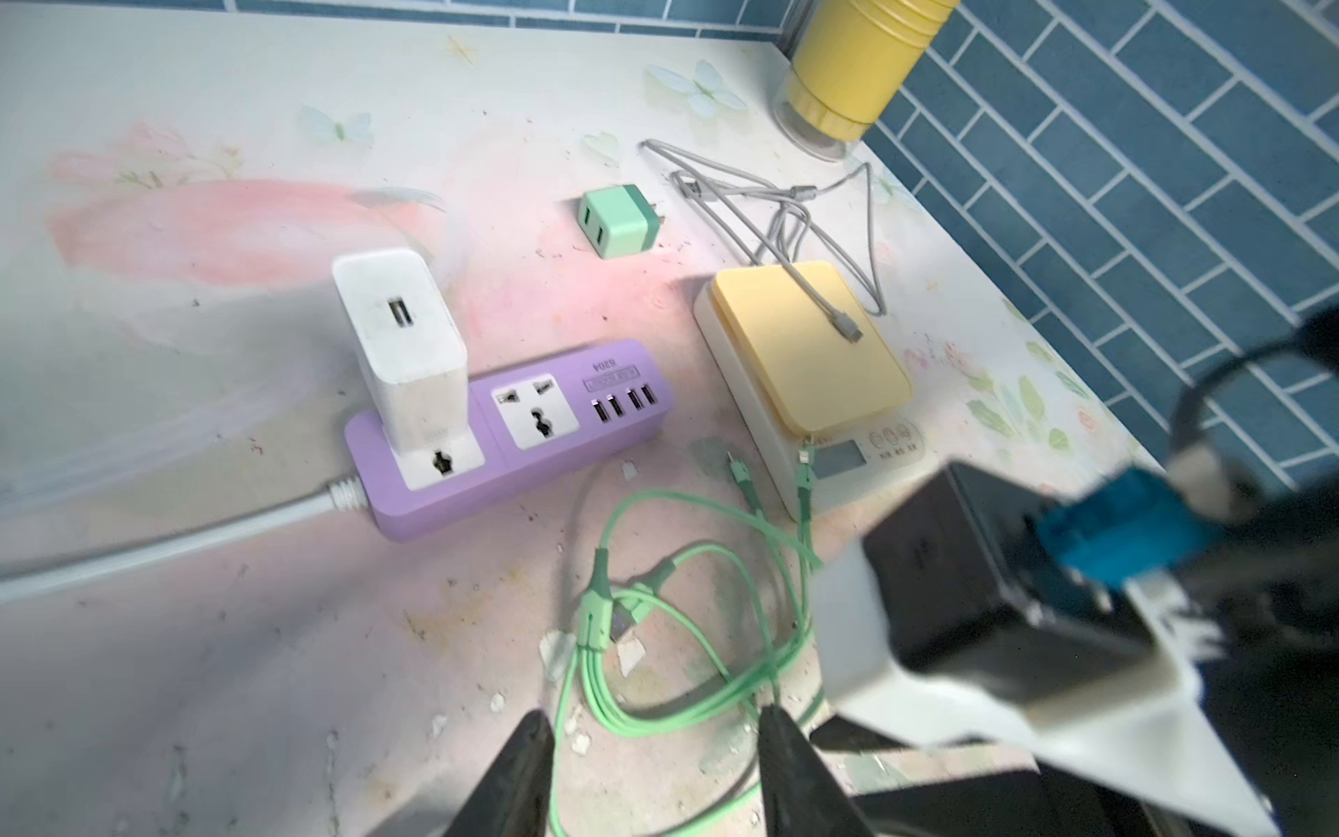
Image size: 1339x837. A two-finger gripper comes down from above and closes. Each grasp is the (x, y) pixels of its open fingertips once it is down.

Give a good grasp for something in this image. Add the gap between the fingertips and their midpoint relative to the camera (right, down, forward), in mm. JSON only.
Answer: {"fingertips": [[566, 233], [669, 229]], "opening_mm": 87, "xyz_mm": [-26, -150, 347]}

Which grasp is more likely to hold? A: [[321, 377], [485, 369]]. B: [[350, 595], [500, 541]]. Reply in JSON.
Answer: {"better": "A", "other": "misses"}

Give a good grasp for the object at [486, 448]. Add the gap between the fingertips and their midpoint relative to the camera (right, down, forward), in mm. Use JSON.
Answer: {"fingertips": [[326, 407], [491, 369]], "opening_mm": 62, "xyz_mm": [-98, -23, 191]}

